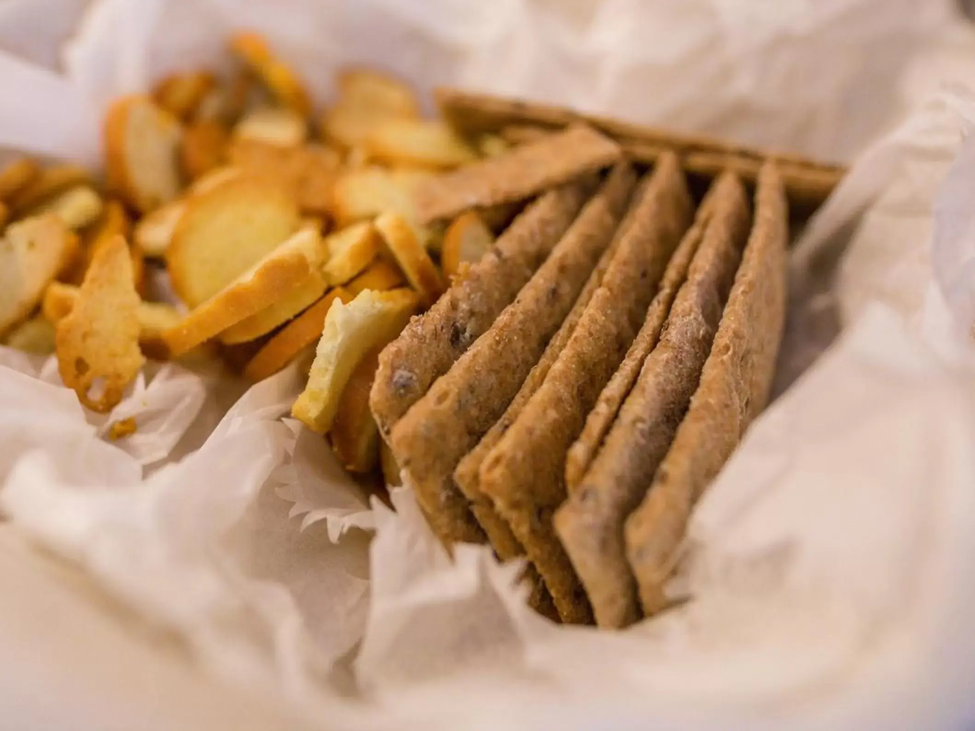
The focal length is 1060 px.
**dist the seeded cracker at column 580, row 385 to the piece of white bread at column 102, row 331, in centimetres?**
11.3 centimetres

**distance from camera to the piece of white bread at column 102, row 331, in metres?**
0.251 metres

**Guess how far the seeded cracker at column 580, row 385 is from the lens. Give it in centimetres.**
21.0 centimetres

